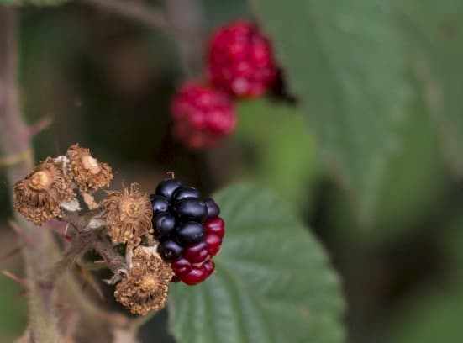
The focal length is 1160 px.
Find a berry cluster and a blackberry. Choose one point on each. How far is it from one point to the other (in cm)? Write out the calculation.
Berry cluster: at (223, 83), depth ≈ 26.8 cm
Blackberry: at (186, 230), depth ≈ 16.4 cm
Offset in the image plane ≈ 2.9 cm
Depth offset = 26.8 - 16.4 = 10.4 cm
Straight-line distance = √(offset in the image plane² + depth offset²) = √(2.9² + 10.4²) = 10.8 cm
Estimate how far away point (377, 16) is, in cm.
26.0
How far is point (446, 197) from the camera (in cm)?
36.6
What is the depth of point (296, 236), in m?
0.227
